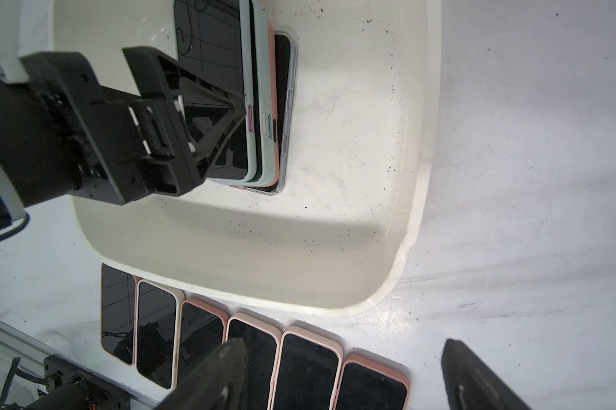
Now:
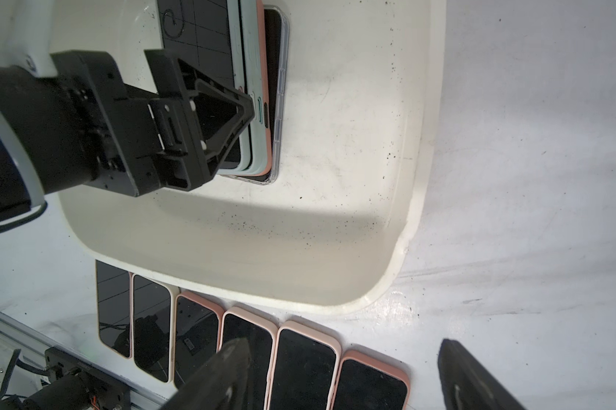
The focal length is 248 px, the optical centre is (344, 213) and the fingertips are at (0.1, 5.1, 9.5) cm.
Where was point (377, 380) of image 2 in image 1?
[378, 382]
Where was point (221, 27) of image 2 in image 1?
[232, 45]
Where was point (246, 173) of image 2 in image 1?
[254, 184]
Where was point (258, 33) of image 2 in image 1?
[268, 55]
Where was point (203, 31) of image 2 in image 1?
[213, 48]
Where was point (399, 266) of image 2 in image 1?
[401, 272]
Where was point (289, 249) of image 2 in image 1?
[294, 256]
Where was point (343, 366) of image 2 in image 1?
[345, 369]
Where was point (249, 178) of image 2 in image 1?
[257, 189]
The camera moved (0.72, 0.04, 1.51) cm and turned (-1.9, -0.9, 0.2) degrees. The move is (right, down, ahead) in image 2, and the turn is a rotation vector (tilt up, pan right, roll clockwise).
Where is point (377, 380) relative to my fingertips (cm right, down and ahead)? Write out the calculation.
Match in image 1: (378, 382)
Lens distortion: small, but non-square pixels can throw off triangulation
Depth ≈ 25.2 cm
Right of the camera ≈ 3.4 cm
Down from the camera ≈ 15.9 cm
From the fingertips = (right, down, depth) - fingertips = (3.4, 15.9, 25.2) - (0.1, 5.1, 9.5) = (3.3, 10.8, 15.7) cm
Between the fingers? no
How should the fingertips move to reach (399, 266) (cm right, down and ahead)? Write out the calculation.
Match in image 1: (401, 272)
Lens distortion: small
Without the rotation = (401, 272) rotated by (1.9, 0.9, -0.2) degrees = (405, 263)
Parallax in x = 405 - 399 = 6 px, too small to triangulate
Depth ≈ 15.9 cm
Right of the camera ≈ 3.6 cm
Down from the camera ≈ 3.2 cm
From the fingertips = (right, down, depth) - fingertips = (3.6, 3.2, 15.9) - (0.1, 5.1, 9.5) = (3.5, -1.9, 6.4) cm
Between the fingers? no
